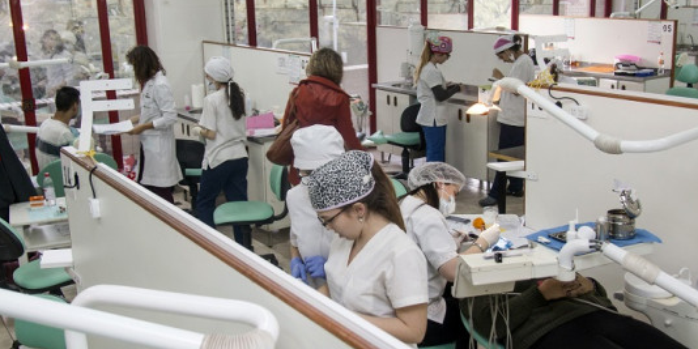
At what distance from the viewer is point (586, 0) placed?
960 centimetres

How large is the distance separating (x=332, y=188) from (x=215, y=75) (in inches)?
99.5

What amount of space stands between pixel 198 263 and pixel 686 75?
195 inches

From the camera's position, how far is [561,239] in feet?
9.31

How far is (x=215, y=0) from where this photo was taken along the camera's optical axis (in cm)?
652

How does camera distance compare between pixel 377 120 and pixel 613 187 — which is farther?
pixel 377 120

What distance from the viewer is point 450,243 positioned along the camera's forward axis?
8.34ft

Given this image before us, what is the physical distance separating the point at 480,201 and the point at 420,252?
12.4 ft

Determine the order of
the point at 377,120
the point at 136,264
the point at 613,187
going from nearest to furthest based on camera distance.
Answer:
the point at 136,264
the point at 613,187
the point at 377,120

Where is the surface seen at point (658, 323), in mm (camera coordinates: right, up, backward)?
(1116, -538, -2677)

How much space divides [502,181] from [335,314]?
4.16m

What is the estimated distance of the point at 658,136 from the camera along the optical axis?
2922 millimetres

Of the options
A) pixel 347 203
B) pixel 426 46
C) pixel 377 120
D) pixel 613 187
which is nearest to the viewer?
pixel 347 203

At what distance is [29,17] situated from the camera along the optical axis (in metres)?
6.01

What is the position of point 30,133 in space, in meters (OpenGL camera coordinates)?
(-2.63, 0.33, -6.12)

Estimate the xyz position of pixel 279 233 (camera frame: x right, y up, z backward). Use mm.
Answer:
(-509, -428, -5403)

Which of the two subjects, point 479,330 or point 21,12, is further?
point 21,12

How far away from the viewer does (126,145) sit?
6610 millimetres

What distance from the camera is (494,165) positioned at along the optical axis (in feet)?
12.1

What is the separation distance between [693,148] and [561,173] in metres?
0.70

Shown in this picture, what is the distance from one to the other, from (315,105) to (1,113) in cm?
329

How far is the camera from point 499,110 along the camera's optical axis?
5.32 meters

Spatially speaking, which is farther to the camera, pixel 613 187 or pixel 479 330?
pixel 613 187
